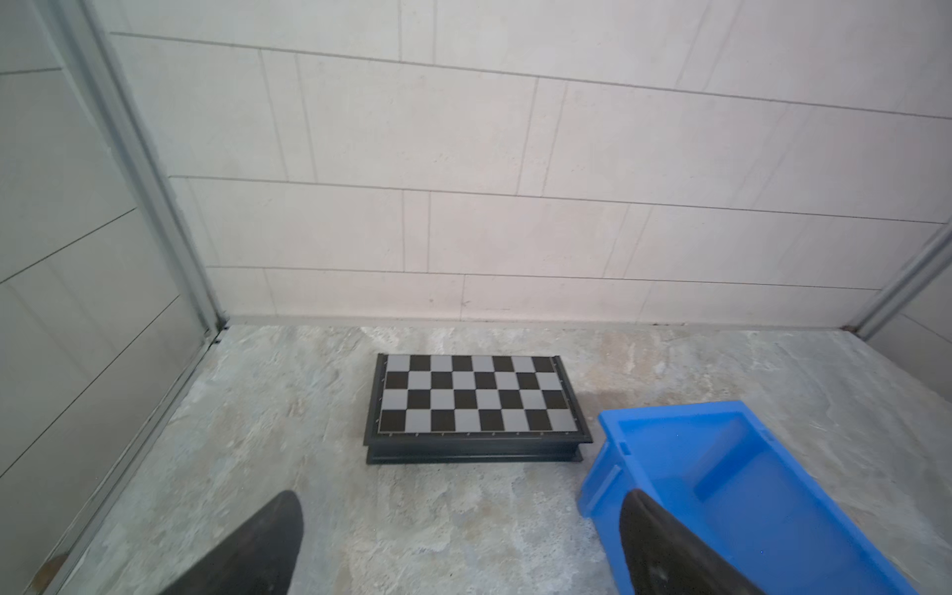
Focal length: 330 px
distance from fingertips to the black-and-grey checkerboard at (477, 395)?
about 30.3 cm
